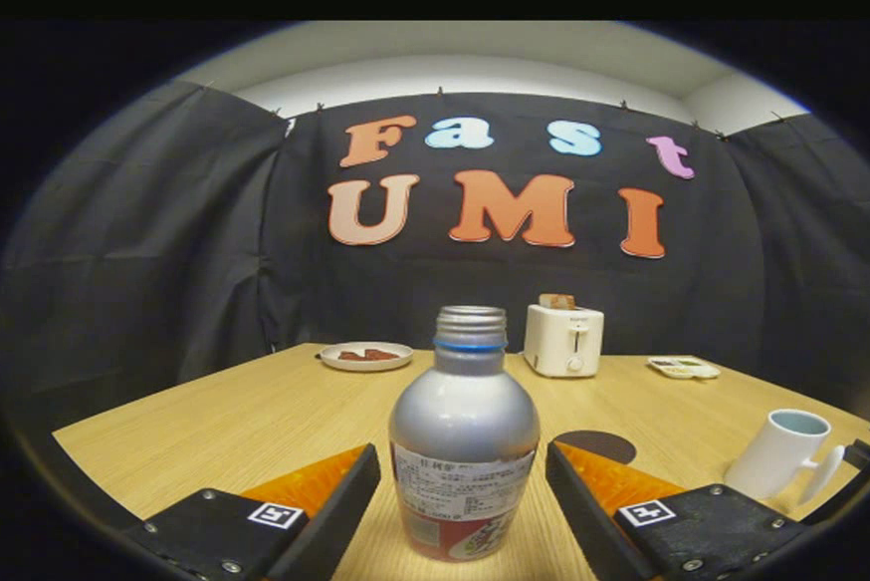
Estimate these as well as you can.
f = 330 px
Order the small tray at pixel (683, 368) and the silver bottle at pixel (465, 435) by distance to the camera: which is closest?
the silver bottle
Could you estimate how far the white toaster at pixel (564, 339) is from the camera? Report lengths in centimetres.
53.1 cm
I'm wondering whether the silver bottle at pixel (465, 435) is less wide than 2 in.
no
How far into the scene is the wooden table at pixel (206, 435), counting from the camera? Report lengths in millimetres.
267 mm
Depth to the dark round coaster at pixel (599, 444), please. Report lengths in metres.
0.297 m
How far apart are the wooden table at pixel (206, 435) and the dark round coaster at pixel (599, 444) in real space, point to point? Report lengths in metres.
0.423 m
